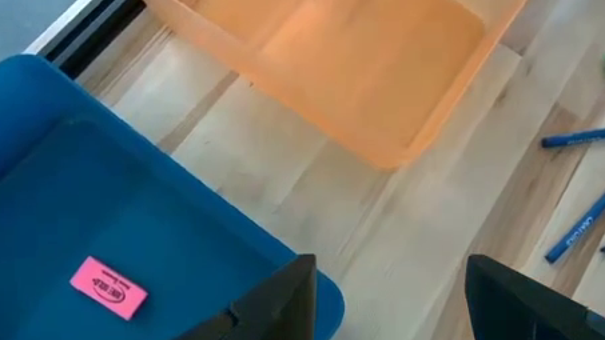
Left or right: which way must the jaws travel to line up with the pink eraser at (96, 279)?
[a] right
[b] left
=> [b] left
Left or right: which way must the jaws travel to line up with the blue bin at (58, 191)?
[a] right
[b] left
=> [b] left
The pink eraser at (96, 279): how far above or below the gripper axis, as the wrist camera sees it?
[a] up 9.2 centimetres
[b] down 9.2 centimetres
=> [b] down 9.2 centimetres
For this image, determine the depth of the blue bin.
[a] 44.0 centimetres
[b] 30.5 centimetres
=> [b] 30.5 centimetres
Is the pink eraser at (96, 279) still farther away than 10 centimetres along the line the tool tip is pointing?
[a] No
[b] Yes
=> [b] Yes
